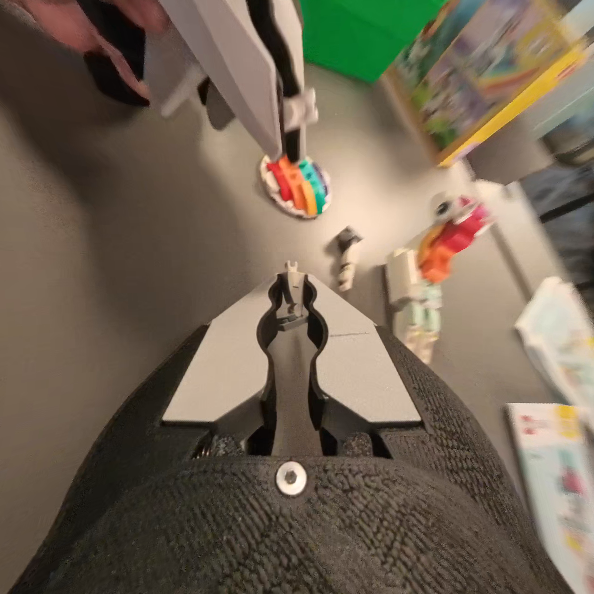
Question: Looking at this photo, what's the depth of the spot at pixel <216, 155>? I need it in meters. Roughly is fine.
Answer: 0.19 meters.

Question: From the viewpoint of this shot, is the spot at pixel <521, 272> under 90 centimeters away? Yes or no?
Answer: Yes.

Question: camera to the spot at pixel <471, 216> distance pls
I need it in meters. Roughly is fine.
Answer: 0.17 meters.

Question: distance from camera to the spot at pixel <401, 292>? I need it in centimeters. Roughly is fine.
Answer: 19 centimeters.

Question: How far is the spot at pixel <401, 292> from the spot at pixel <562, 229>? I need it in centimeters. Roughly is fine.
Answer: 451 centimeters.

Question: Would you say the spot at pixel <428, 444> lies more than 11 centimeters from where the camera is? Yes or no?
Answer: No.

